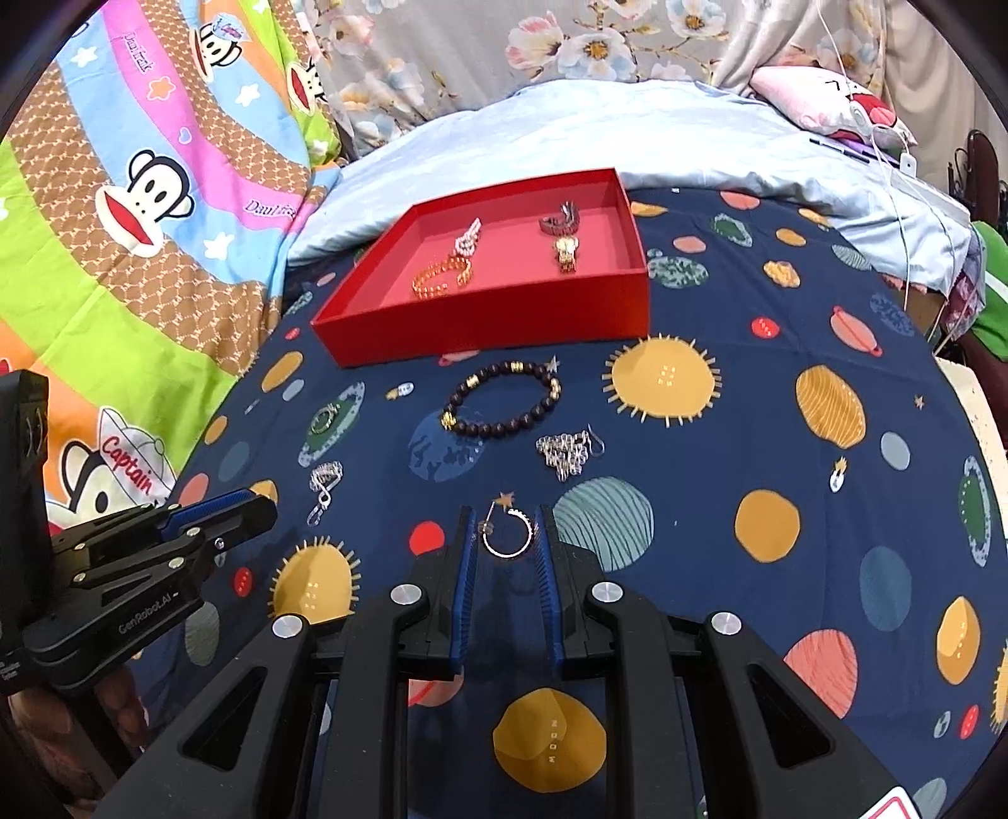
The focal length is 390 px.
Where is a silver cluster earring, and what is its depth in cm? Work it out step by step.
Position in the image: (567, 451)
Edge pixels: (548, 466), (591, 430)
Size in the image = √((591 - 548)² + (466 - 430)²) = 56 px
Actual size ≈ 3.0 cm
Distance from the camera = focal length · actual size / size in the image = 390 · 3.0 / 56 = 20.9 cm
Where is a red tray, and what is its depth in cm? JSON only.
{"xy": [492, 322], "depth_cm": 24.4}
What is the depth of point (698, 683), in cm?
5.7
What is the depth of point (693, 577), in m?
0.145
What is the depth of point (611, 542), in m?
0.166
